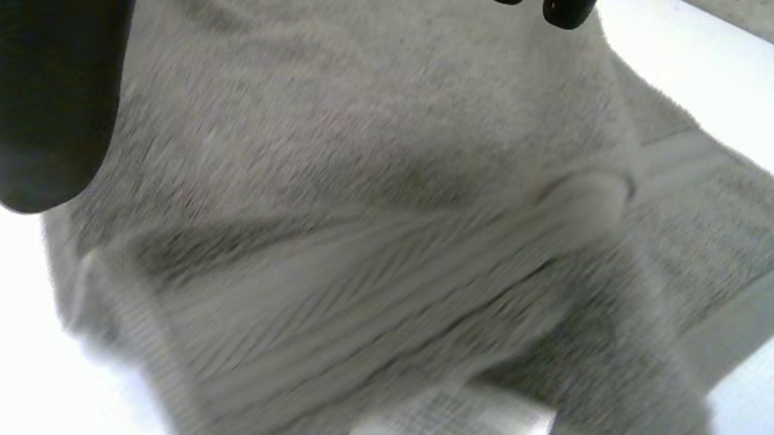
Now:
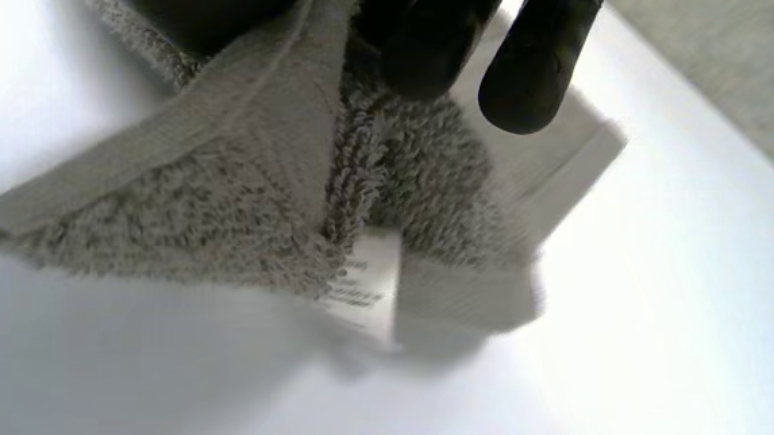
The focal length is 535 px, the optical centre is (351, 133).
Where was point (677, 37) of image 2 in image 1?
out of view
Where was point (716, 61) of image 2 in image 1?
out of view
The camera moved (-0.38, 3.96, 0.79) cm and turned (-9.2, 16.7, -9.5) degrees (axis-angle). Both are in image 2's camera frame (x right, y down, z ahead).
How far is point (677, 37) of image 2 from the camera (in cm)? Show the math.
In image 1: out of view, so can't triangulate
Depth by eye ≈ 59.7 cm
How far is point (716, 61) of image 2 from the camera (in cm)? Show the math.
In image 1: out of view, so can't triangulate
Depth by eye ≈ 58.3 cm
